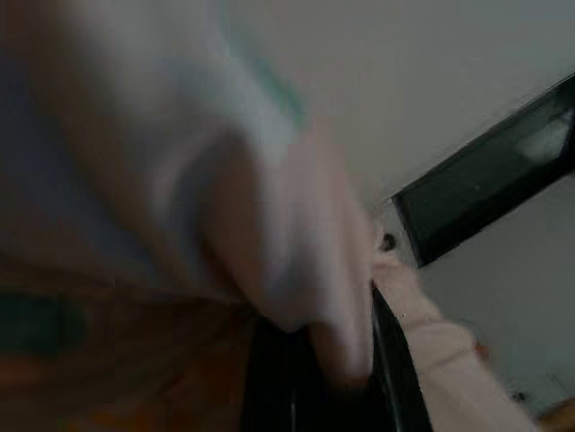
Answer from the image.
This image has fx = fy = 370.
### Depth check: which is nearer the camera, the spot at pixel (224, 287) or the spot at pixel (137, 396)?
The spot at pixel (224, 287).

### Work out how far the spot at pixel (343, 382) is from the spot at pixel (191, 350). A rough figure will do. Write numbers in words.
Four centimetres.

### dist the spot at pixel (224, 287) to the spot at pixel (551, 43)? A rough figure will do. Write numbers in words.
One hundred six centimetres.

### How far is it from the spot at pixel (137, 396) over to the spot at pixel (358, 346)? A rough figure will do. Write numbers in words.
Seven centimetres.

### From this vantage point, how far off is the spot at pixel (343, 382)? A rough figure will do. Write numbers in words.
Seven centimetres.

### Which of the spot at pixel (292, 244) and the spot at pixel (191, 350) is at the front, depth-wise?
The spot at pixel (292, 244).

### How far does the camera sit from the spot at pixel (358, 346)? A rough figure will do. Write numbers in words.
Seven centimetres.

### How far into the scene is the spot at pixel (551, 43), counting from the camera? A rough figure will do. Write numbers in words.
Eighty-four centimetres.

